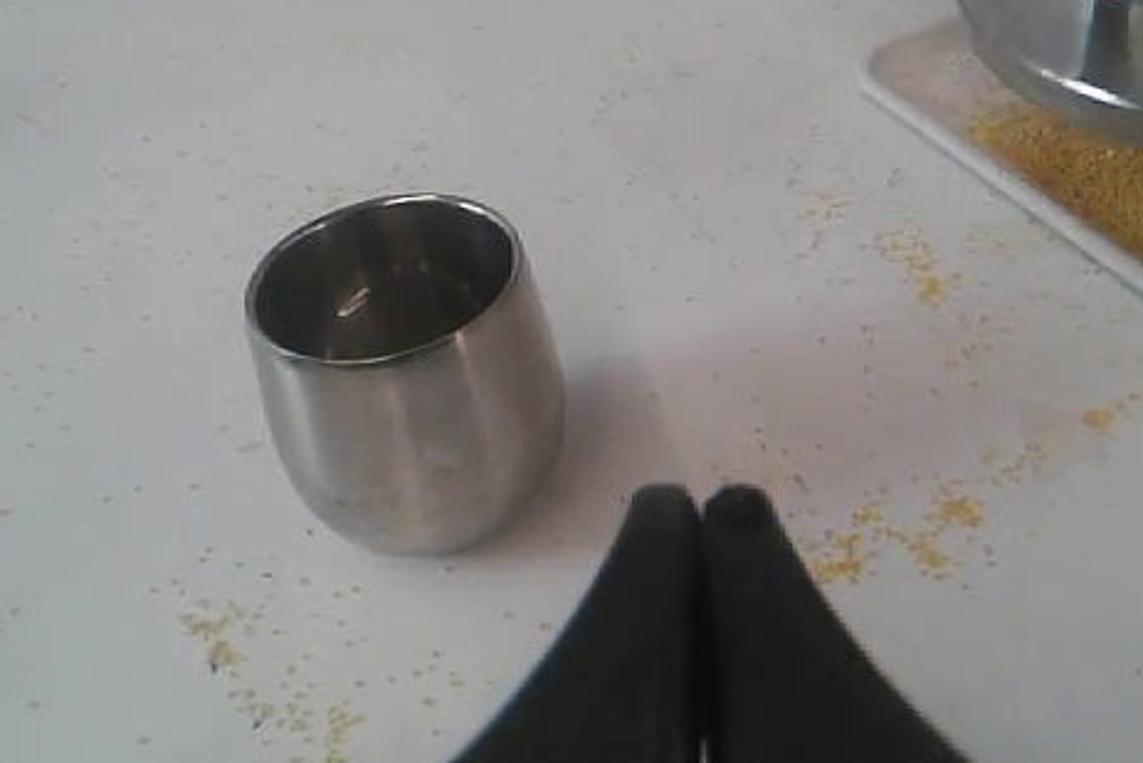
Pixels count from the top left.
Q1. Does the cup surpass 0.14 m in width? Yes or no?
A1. No

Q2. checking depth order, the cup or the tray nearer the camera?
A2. The cup

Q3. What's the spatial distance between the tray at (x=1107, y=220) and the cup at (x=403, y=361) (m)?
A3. ~0.255 m

